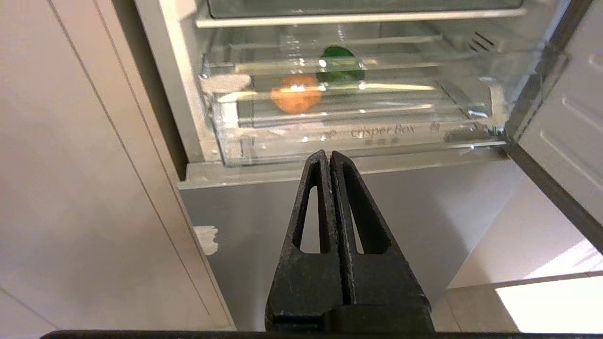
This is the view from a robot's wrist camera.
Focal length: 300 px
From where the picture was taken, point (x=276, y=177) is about 509 millimetres away.
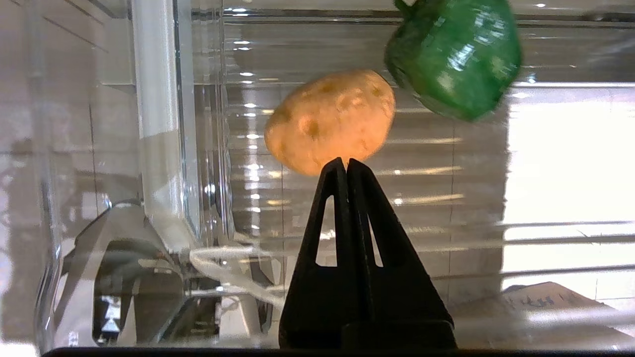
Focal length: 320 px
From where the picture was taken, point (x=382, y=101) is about 203 millimetres away.
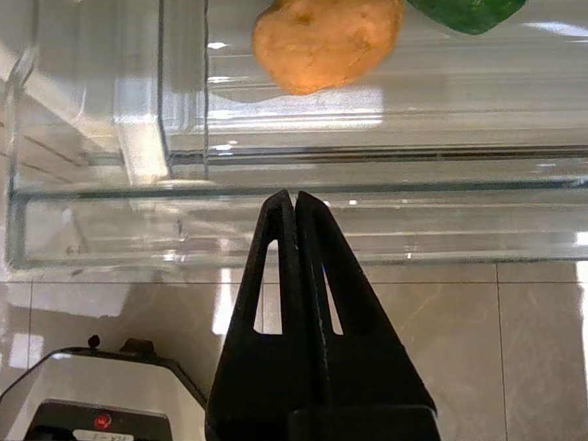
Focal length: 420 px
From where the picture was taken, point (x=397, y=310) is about 1139 millimetres away.
